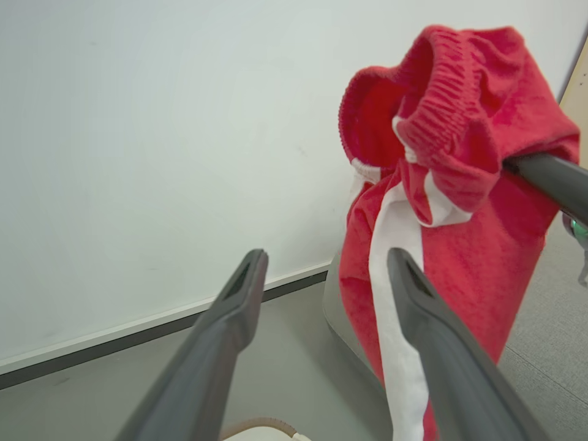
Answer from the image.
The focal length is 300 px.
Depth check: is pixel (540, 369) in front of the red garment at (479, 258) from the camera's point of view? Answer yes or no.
No.
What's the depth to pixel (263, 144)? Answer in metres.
That's 0.679 m.
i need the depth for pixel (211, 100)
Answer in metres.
It's 0.587 m away.
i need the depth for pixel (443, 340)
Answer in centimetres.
Close to 6.4 cm.
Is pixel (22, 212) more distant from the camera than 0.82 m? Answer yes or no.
No.
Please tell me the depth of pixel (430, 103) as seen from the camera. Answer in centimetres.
That's 11.6 cm.
